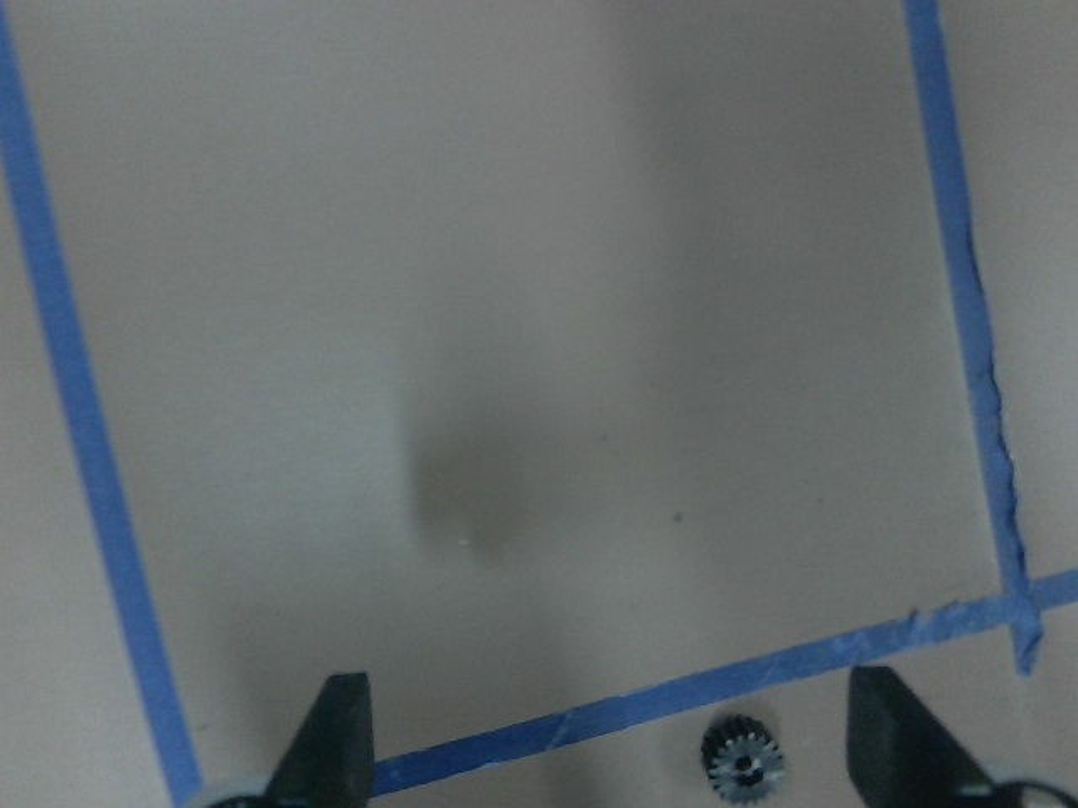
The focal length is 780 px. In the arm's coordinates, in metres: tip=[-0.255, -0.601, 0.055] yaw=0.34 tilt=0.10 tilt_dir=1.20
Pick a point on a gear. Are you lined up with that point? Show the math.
Gear: at (743, 756)
Spot straight below the gripper: (575, 602)
Gap right in the picture ≈ 0.047 m
Gap up in the picture ≈ -0.045 m
Picture right, in the arm's axes = (cos(yaw), sin(yaw)) = (cos(0.34), sin(0.34)) = (0.943, 0.333)
Picture up, in the arm's axes = (-sin(yaw), cos(yaw)) = (-0.333, 0.943)
Move = gap right * picture right + gap up * picture up = 0.047 * (0.943, 0.333) + (-0.045) * (-0.333, 0.943) = (0.059, -0.027) m
New position = tip + move = (-0.255, -0.601) + (0.059, -0.027) = (-0.196, -0.628) m
Length of the move = sqrt(0.059^2 + (-0.027)^2) = 0.065 m
Lined up (within 0.02 m)? 0.065 >= 0.02, so no
